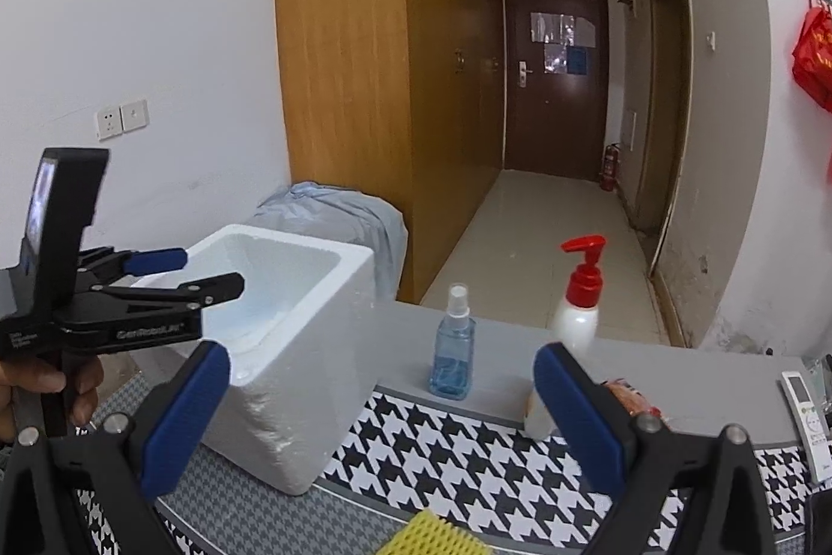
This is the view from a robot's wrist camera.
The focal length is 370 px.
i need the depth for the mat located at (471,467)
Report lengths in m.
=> 0.277 m.
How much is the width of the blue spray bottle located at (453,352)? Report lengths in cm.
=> 3.7 cm.
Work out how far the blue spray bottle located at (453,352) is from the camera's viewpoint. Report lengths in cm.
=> 32.7 cm.
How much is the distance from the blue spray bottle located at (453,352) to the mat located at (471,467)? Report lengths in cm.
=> 11.1 cm.
